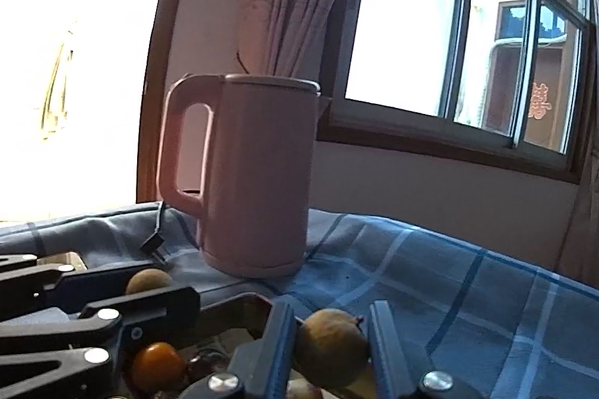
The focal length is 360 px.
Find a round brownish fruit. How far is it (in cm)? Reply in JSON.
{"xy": [332, 351], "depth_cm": 10.6}
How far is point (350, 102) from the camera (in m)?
1.233
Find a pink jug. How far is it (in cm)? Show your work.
Location: (250, 206)
Endpoints: (158, 166), (310, 181)
Apparent size = √((310 - 158)² + (181 - 166)²) = 153 px
Actual size ≈ 17.8 cm
Depth = focal length × actual size / apparent size = 360 × 17.8 / 153 = 41.9 cm
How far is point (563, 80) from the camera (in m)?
1.802
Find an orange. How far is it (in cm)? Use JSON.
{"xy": [158, 367], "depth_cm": 19.7}
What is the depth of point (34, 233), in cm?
32.6
